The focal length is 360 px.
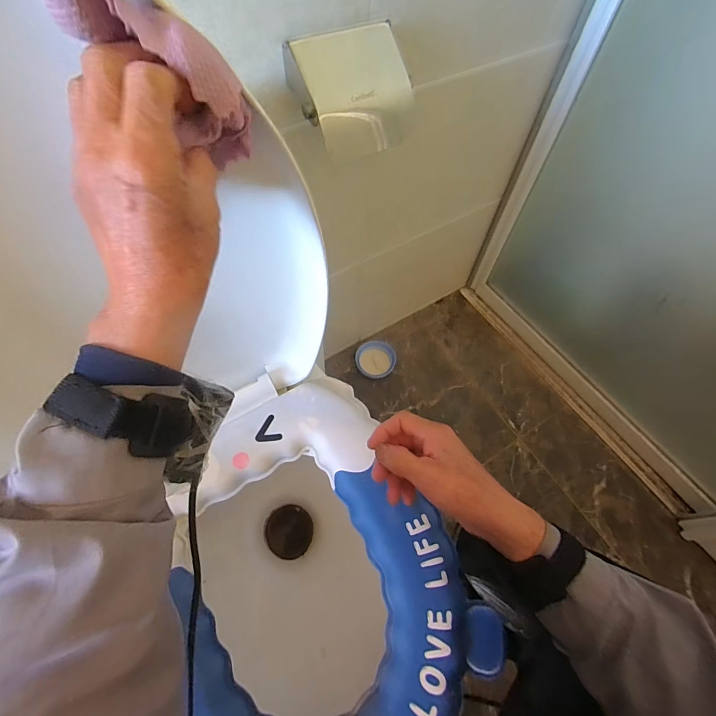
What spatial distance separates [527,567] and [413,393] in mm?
647

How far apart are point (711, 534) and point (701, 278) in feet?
1.903

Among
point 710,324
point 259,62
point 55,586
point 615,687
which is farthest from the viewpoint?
point 710,324

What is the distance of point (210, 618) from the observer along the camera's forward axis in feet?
1.287

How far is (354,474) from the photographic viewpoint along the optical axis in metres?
0.444

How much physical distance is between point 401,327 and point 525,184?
456 mm

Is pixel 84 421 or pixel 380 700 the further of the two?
pixel 380 700

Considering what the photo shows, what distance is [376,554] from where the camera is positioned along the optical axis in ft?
1.371

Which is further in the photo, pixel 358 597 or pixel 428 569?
pixel 358 597

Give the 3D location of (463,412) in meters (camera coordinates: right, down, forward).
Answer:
(0.273, 0.140, 0.929)

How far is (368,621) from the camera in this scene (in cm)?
51.6

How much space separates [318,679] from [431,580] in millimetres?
212

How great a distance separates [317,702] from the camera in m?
0.429

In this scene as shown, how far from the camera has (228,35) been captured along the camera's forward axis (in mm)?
353

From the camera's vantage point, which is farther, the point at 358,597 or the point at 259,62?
the point at 358,597

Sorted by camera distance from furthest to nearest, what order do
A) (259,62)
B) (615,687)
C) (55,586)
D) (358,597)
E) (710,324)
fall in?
(710,324)
(358,597)
(259,62)
(615,687)
(55,586)

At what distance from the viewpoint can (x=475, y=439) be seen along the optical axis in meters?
0.903

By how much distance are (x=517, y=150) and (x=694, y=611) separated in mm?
772

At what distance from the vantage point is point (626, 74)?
59.3cm

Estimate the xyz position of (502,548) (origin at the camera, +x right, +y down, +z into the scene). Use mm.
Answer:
(127, 168, 317)

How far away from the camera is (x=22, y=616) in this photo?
0.162 metres

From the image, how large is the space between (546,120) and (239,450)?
785 millimetres

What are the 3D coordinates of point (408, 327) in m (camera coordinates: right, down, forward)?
(0.147, -0.089, 1.042)
